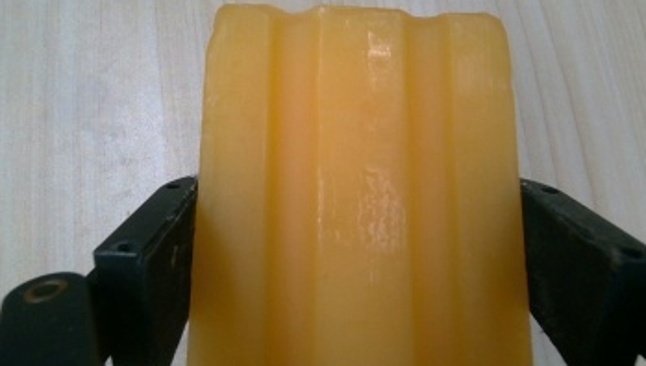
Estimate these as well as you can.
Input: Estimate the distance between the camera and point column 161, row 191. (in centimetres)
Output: ~8.4 cm
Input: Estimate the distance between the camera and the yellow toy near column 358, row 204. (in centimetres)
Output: ~7.7 cm
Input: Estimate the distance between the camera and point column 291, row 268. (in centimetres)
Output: ~7.7 cm
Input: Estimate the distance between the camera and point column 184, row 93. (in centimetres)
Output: ~17.7 cm
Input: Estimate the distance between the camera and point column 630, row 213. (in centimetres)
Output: ~18.0 cm
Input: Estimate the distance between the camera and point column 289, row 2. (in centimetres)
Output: ~18.5 cm
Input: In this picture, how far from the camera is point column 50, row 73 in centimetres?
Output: ~17.5 cm
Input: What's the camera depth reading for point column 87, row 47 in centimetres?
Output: ~17.8 cm
